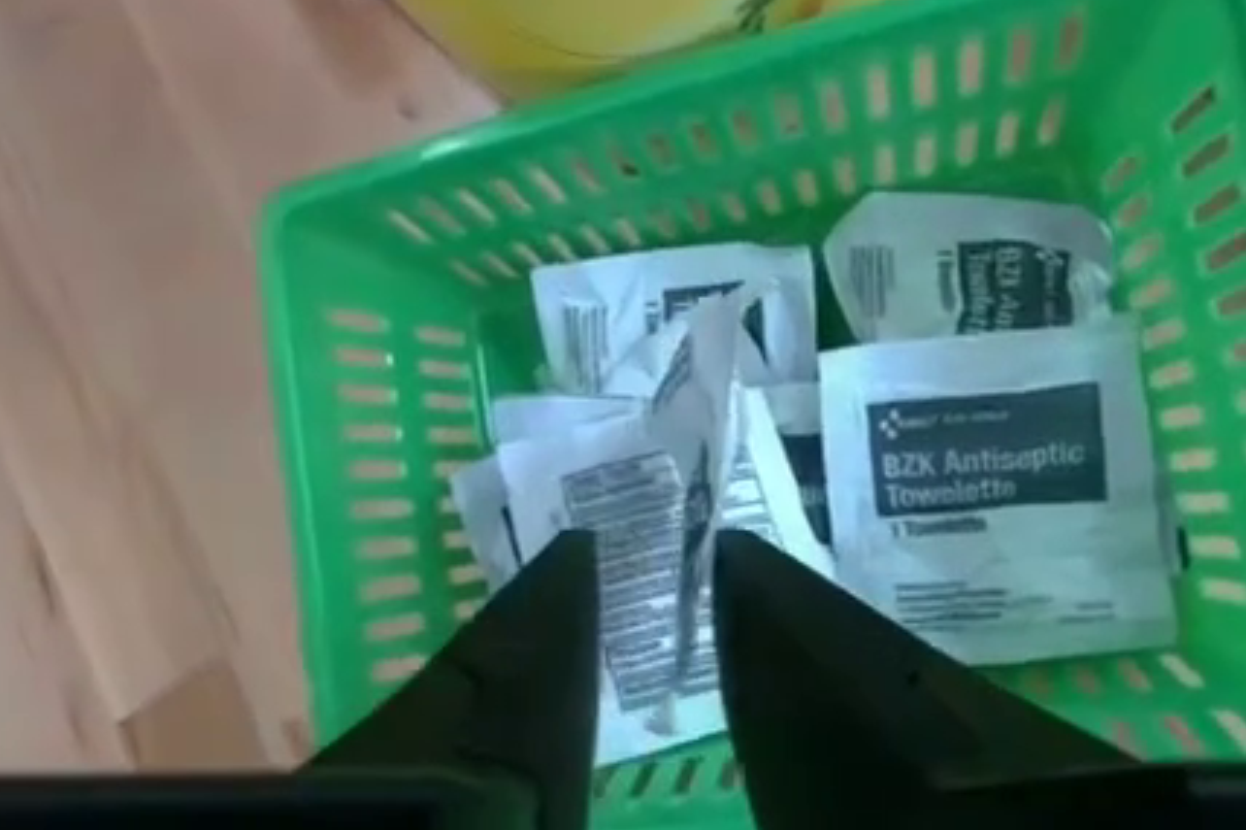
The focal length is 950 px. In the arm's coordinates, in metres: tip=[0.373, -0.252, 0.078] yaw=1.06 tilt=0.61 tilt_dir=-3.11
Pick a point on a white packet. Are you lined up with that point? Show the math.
White packet: pixel (647, 525)
Where the gripper would land if lowered vertically: (773, 554)
Offset right in the picture ~ -0.014 m
Offset up in the picture ~ 0.005 m
Picture right, in the arm's axes = (cos(yaw), sin(yaw)) = (cos(1.06), sin(1.06)) = (0.489, 0.872)
Picture up, in the arm's axes = (-sin(yaw), cos(yaw)) = (-0.872, 0.489)
Move = offset right * picture right + offset up * picture up = -0.014 * (0.489, 0.872) + 0.005 * (-0.872, 0.489) = (-0.011, -0.010) m
Target = tip + move = (0.373, -0.252) + (-0.011, -0.010) = (0.362, -0.262) m
Distance to move = sqrt((-0.011)**2 + (-0.010)**2) = 0.015 m
Lined up (within 0.02 m)? 0.015 < 0.02, so yes
